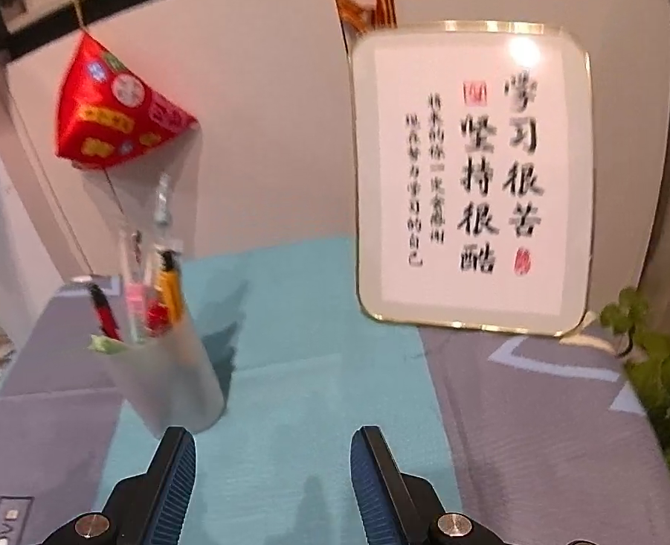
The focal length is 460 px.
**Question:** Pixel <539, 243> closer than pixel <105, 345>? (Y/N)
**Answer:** N

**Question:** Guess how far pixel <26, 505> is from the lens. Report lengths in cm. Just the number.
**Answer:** 26

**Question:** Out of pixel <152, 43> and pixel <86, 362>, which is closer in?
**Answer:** pixel <86, 362>

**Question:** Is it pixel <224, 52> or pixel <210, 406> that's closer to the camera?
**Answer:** pixel <210, 406>

